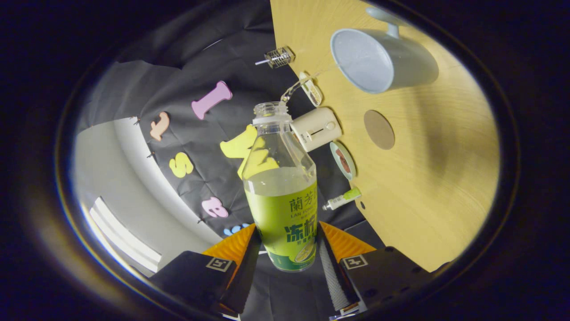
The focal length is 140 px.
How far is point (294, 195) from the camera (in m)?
0.095
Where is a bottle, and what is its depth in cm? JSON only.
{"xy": [279, 168], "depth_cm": 9.7}
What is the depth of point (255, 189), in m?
0.097
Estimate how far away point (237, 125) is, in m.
0.761
